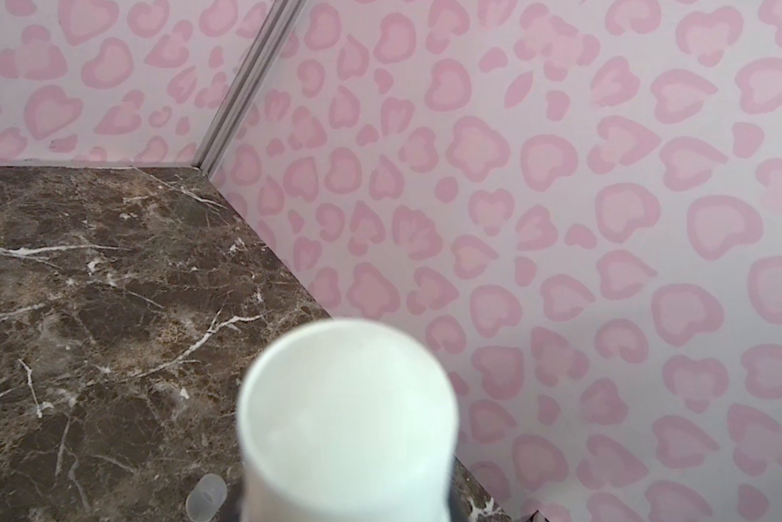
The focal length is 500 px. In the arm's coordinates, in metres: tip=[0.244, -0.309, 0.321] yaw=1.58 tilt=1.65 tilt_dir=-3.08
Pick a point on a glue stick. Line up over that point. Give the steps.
Glue stick: at (344, 439)
Spot straight below the gripper: below the image
Offset right in the image: about -0.019 m
Offset up in the image: about -0.028 m (as if seen from straight overhead; perspective puts the point's pixel above the landing spot)
Image right, in the arm's axes = (cos(yaw), sin(yaw)) = (cos(1.58), sin(1.58)) = (-0.009, 1.000)
Image up, in the arm's axes = (-sin(yaw), cos(yaw)) = (-1.000, -0.009)
Move = offset right * image right + offset up * image up = -0.019 * (-0.009, 1.000) + (-0.028) * (-1.000, -0.009) = (0.028, -0.019) m
New position = tip + move = (0.244, -0.309) + (0.028, -0.019) = (0.272, -0.328) m
Distance to move = sqrt(0.028^2 + (-0.019)^2) = 0.034 m
Lined up before moving (within 0.02 m)? 0.034 >= 0.02, so no
